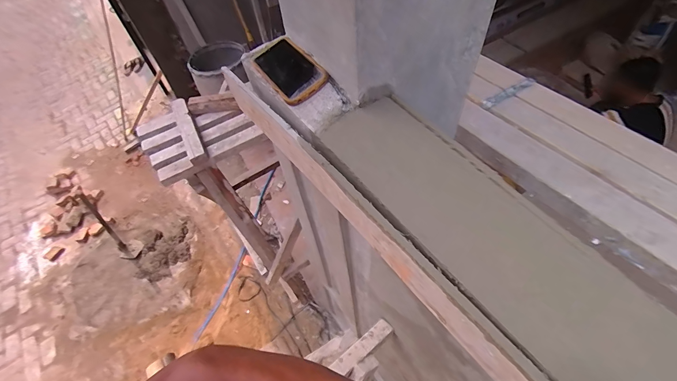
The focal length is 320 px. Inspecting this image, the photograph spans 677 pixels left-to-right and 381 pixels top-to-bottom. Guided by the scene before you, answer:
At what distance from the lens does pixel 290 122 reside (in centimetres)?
52.0

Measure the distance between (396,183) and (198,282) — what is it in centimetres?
217.6

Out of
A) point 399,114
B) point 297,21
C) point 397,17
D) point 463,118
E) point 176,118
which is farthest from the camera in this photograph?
point 176,118

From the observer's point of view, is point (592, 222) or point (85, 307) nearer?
point (592, 222)

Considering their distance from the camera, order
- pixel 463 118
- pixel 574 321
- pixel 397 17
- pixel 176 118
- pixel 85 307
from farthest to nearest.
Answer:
pixel 85 307 → pixel 176 118 → pixel 463 118 → pixel 397 17 → pixel 574 321

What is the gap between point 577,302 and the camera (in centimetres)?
31.1

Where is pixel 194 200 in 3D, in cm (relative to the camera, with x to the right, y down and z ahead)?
(-112.9, 7.5, 252.8)

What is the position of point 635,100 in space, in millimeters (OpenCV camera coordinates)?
(1815, -552, 1972)

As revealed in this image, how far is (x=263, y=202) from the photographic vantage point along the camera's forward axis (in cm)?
238.6

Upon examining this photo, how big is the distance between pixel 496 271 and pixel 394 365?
2.758ft

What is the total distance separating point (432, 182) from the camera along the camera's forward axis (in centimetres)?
40.8

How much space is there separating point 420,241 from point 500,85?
0.799 meters

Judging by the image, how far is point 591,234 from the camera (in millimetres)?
743

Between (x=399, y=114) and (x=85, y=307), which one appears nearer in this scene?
(x=399, y=114)

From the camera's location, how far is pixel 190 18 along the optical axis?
2355 millimetres

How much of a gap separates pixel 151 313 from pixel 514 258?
2.362m

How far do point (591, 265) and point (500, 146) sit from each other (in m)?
0.586

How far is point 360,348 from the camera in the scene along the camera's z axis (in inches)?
30.85

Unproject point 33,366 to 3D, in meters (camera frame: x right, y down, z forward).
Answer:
(-1.800, 1.041, 1.904)

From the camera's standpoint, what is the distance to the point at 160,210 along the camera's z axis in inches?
99.27

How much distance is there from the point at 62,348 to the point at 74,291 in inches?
15.91

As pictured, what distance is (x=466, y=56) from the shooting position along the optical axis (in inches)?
21.06

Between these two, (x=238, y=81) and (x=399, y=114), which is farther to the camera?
(x=238, y=81)
